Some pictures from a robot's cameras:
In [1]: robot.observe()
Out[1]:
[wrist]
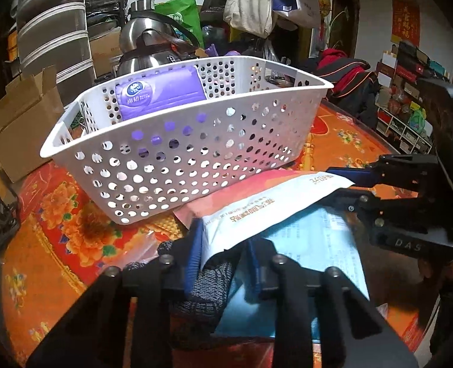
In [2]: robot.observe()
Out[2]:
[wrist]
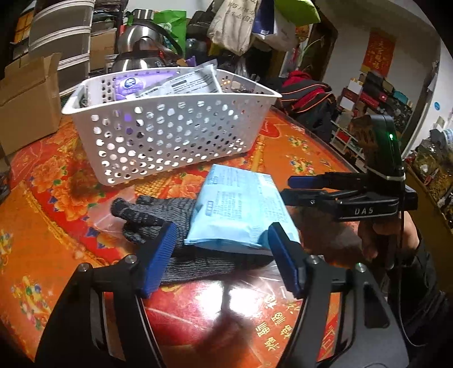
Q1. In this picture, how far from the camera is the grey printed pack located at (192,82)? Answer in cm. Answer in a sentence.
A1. In this image, the depth of the grey printed pack located at (192,82) is roughly 26cm.

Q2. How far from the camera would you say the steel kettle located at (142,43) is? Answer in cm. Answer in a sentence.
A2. Looking through the camera, the steel kettle located at (142,43) is about 32cm away.

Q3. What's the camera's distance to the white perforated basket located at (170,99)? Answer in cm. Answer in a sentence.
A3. In camera coordinates, the white perforated basket located at (170,99) has a depth of 17cm.

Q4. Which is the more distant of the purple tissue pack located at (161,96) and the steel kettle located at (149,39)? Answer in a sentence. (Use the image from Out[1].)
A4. Out of the purple tissue pack located at (161,96) and the steel kettle located at (149,39), the one further from the camera is the steel kettle.

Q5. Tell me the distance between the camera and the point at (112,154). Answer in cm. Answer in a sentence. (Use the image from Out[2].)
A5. The point at (112,154) is at a depth of 19cm.

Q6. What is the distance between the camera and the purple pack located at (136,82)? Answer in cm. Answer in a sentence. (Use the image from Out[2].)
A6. Looking through the camera, the purple pack located at (136,82) is about 26cm away.

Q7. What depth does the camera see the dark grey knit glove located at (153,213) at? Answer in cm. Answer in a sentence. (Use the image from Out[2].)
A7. From where the picture was taken, the dark grey knit glove located at (153,213) is about 16cm away.

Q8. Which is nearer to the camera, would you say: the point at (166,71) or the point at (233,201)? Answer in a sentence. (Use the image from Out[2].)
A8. The point at (166,71) and the point at (233,201) differ in depth, and the closer of them is the point at (233,201).

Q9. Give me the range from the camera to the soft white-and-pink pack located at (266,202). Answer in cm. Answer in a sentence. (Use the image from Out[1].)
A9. From the look of it, the soft white-and-pink pack located at (266,202) is 13cm from the camera.

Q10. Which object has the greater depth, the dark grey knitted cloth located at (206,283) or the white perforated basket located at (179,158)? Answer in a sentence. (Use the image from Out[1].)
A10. Of the pair the dark grey knitted cloth located at (206,283) and the white perforated basket located at (179,158), the one farther out is the white perforated basket.

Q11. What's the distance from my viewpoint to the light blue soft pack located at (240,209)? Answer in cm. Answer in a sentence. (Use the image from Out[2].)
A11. Relative to the camera, the light blue soft pack located at (240,209) sits at a depth of 15cm.

